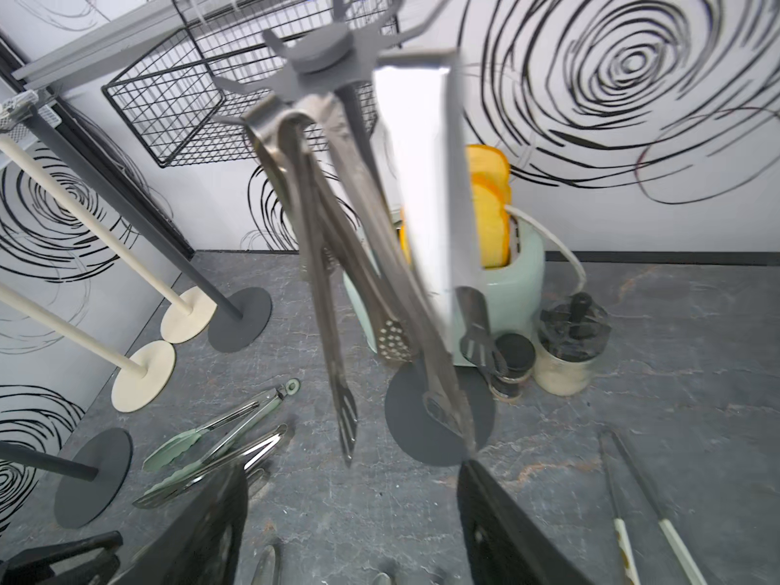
I want to know the distance between the gripper fingertips and the dark grey rack seen at <323, 50>.
=> Around 139 mm.
